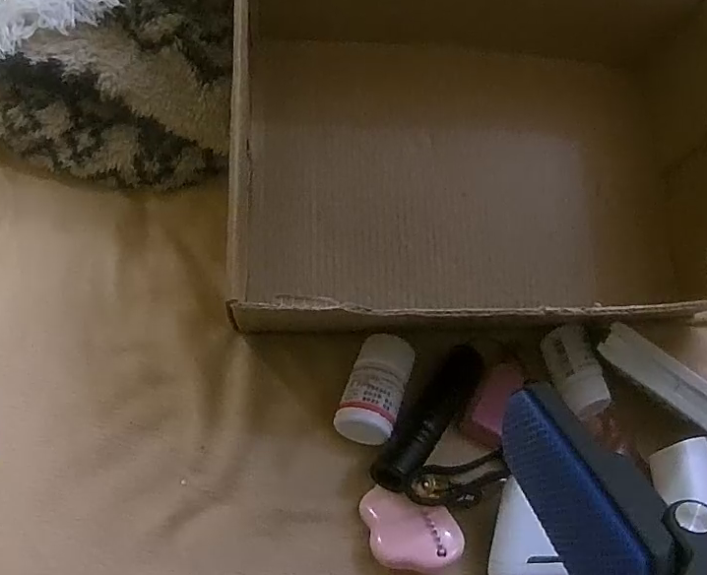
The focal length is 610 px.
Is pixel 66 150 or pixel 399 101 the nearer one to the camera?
pixel 66 150

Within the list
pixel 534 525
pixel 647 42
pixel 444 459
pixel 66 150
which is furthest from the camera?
pixel 647 42

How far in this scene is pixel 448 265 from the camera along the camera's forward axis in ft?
1.096

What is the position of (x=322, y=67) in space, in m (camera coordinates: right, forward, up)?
(-0.016, 0.346, 0.131)

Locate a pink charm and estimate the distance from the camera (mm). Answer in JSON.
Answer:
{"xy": [411, 535], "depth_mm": 243}

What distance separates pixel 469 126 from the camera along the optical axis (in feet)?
1.162

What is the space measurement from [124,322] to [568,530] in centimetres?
25.3

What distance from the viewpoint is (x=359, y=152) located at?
0.340 metres

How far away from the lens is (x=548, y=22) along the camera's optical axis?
0.332m

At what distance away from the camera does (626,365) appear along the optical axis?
292mm

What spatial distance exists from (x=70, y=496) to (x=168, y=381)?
0.241 feet

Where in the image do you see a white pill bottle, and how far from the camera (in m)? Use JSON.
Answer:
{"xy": [374, 390], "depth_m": 0.271}

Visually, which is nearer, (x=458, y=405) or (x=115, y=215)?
(x=458, y=405)

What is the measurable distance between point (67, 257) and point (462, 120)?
0.244 meters

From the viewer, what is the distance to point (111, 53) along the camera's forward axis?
29.2 centimetres

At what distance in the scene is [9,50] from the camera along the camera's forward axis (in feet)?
0.913

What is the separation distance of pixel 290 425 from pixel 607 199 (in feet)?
0.779

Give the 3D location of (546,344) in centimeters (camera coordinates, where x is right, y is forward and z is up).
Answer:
(10.3, 31.2, -3.2)

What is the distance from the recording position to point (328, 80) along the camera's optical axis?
345 millimetres
